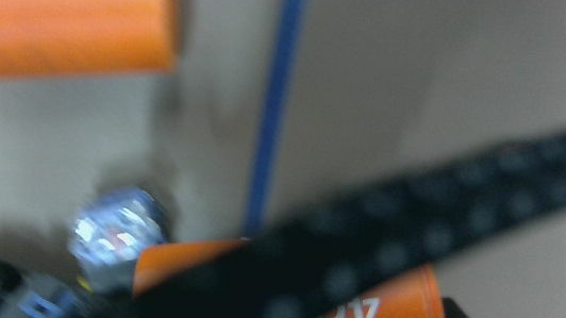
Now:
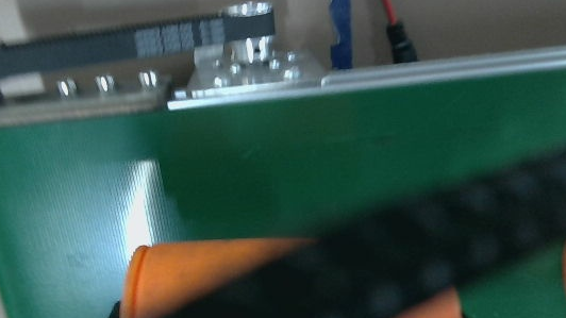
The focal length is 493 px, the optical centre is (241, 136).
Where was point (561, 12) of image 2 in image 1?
out of view
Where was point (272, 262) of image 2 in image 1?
on the gripper
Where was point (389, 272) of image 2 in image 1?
on the gripper
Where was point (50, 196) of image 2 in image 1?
out of view
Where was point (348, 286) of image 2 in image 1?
on the gripper
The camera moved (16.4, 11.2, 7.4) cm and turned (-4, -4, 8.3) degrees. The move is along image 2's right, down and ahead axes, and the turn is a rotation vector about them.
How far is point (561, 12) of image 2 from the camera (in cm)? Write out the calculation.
Match in image 1: out of view, so can't triangulate
Depth by eye ≈ 22.7 cm
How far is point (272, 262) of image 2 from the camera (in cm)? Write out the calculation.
Match in image 1: it moves with the camera, so can't triangulate
Depth by eye ≈ 10.9 cm
